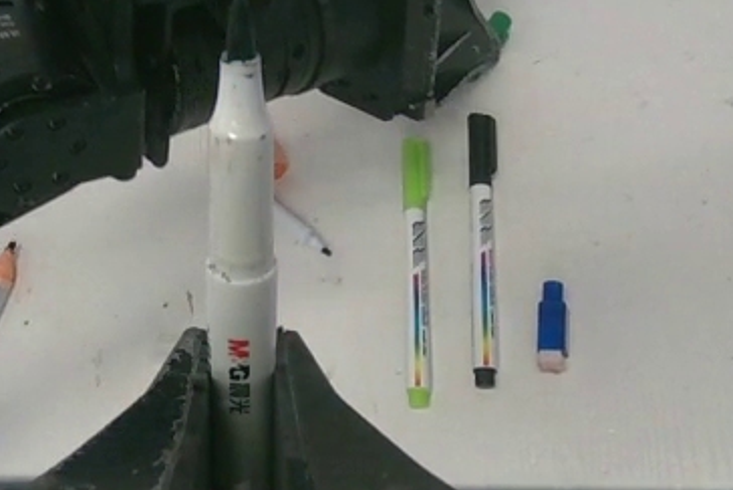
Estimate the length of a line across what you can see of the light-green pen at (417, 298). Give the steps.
True size ≈ 13.8 cm
Edge pixels: (416, 138), (418, 408)
Apparent size = √((418 - 416)² + (408 - 138)²) = 270 px
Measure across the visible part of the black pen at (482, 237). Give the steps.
True size ≈ 13.8 cm
Edge pixels: (482, 113), (484, 388)
Apparent size = √((484 - 482)² + (388 - 113)²) = 275 px
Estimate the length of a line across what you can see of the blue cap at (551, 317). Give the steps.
True size ≈ 4.1 cm
Edge pixels: (551, 281), (551, 372)
Apparent size = 372 - 281 = 91 px
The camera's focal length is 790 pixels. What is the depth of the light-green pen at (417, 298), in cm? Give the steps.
Depth = focal length · true size / apparent size = 790 · 13.8 / 270 = 40.4 cm
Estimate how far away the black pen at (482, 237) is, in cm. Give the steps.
Depth = focal length · true size / apparent size = 790 · 13.8 / 275 = 39.6 cm
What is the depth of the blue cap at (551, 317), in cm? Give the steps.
Depth = focal length · true size / apparent size = 790 · 4.1 / 91 = 35.6 cm
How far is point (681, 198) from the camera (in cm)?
34.7
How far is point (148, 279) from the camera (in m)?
0.468
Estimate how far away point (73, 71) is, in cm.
26.2
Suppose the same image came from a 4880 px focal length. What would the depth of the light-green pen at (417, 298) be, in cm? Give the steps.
Depth = focal length · true size / apparent size = 4880 · 13.8 / 270 = 249.4 cm
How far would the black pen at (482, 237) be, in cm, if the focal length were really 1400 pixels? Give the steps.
Depth = focal length · true size / apparent size = 1400 · 13.8 / 275 = 70.3 cm
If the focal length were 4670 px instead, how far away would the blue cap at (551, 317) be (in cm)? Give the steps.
Depth = focal length · true size / apparent size = 4670 · 4.1 / 91 = 210.4 cm
